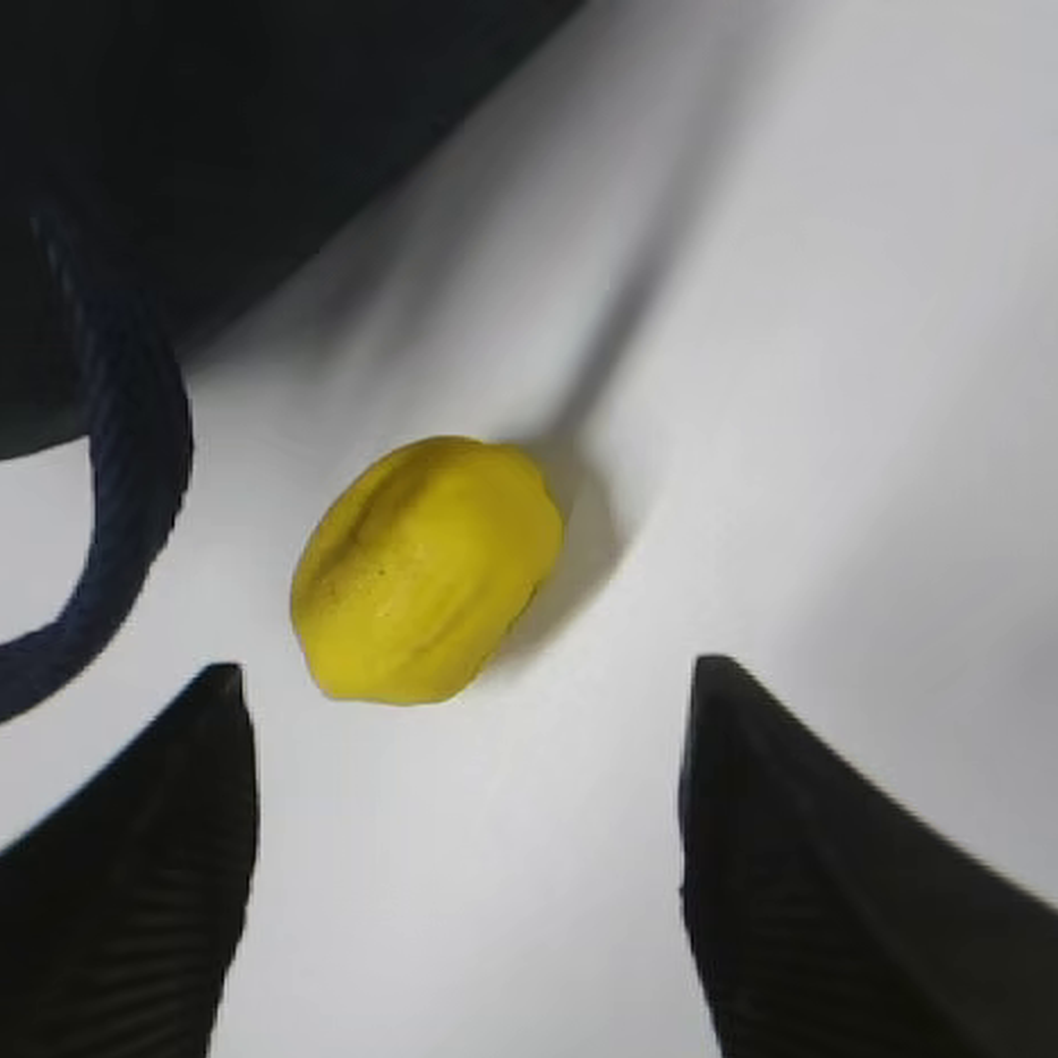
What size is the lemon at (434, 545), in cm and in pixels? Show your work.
Real size ≈ 6.4 cm
Edge pixels: (331, 694), (504, 447)
Size in pixels = √((504 − 331)² + (694 − 447)²) = 302 px
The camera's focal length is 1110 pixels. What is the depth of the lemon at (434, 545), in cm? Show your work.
Distance from the camera = focal length × real size / size in pixels = 1110 × 6.4 / 302 = 23.5 cm
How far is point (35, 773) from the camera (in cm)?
33.8
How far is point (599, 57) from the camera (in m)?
0.25
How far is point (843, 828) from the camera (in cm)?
8.4
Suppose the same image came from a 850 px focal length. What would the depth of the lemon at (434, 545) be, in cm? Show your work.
Distance from the camera = focal length × real size / size in pixels = 850 × 6.4 / 302 = 18.0 cm
